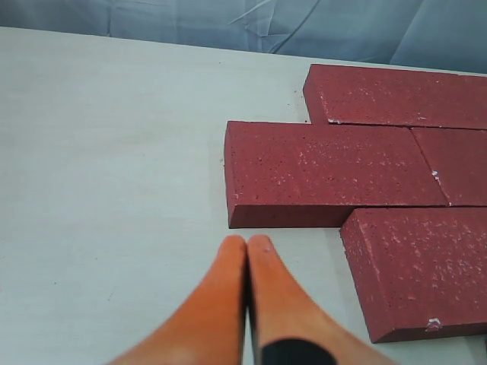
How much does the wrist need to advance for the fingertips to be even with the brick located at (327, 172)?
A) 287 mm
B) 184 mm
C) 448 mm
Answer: A)
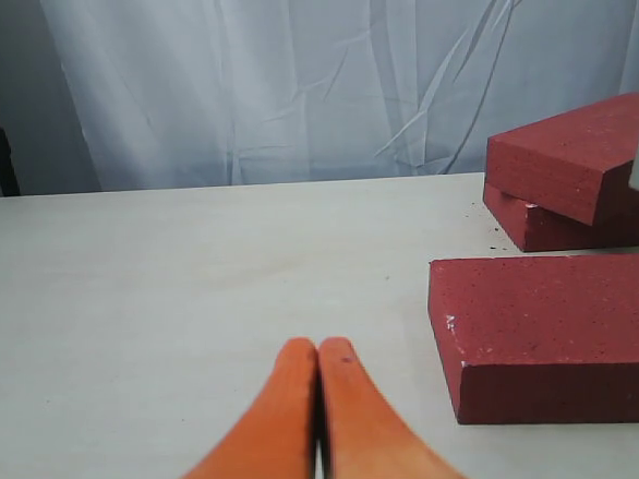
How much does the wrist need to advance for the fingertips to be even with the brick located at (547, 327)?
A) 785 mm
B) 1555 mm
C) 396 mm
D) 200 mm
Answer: D)
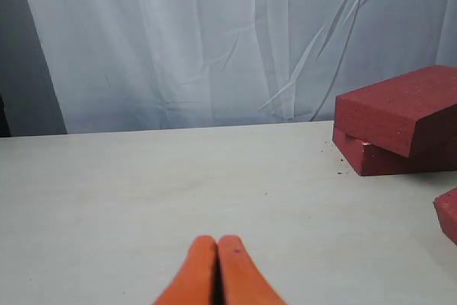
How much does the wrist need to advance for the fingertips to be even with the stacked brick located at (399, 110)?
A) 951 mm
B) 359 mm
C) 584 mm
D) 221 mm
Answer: B)
